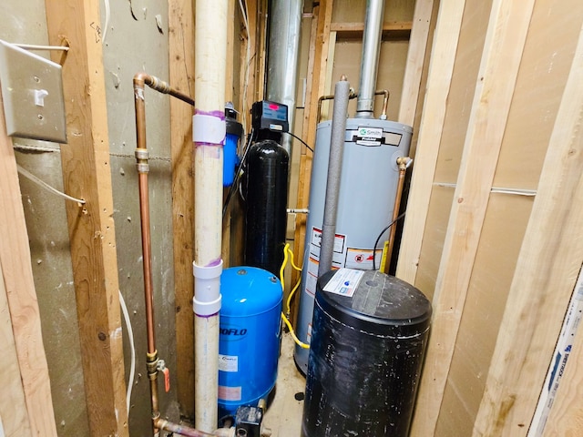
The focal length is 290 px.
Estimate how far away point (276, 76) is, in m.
1.743
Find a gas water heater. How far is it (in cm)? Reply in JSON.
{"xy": [352, 204], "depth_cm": 143.5}
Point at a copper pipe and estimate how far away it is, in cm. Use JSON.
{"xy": [396, 208], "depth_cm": 144.8}
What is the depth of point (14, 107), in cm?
55.9
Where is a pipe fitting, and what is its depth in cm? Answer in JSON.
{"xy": [207, 289], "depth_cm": 105.0}
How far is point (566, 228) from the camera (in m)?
0.674
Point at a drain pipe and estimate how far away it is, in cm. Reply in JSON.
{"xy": [334, 174], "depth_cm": 136.4}
